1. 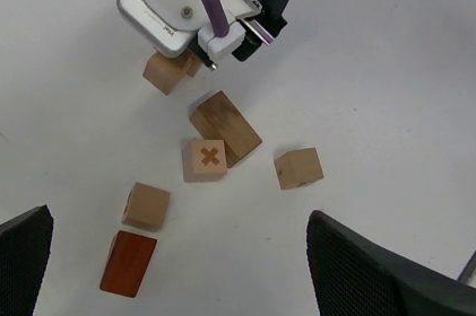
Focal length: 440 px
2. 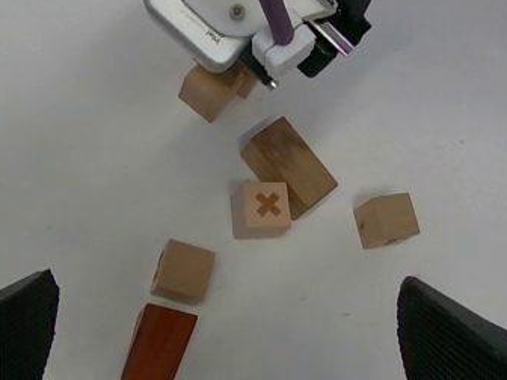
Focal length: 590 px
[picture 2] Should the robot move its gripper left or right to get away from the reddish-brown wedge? Right
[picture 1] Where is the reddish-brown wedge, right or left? Left
